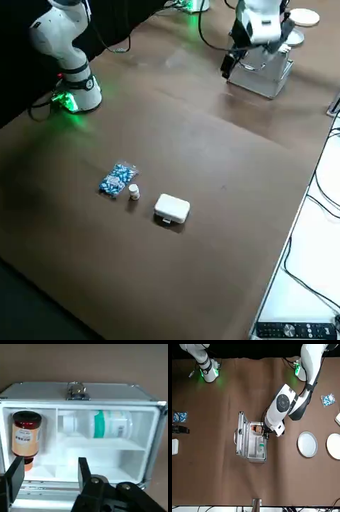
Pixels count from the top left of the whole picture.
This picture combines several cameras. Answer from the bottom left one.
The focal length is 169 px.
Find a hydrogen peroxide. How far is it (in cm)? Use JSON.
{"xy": [102, 423], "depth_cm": 23.5}
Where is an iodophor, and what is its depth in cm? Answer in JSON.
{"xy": [25, 435], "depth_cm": 24.4}
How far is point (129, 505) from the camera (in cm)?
8.9
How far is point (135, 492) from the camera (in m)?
0.094
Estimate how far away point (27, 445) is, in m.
0.250
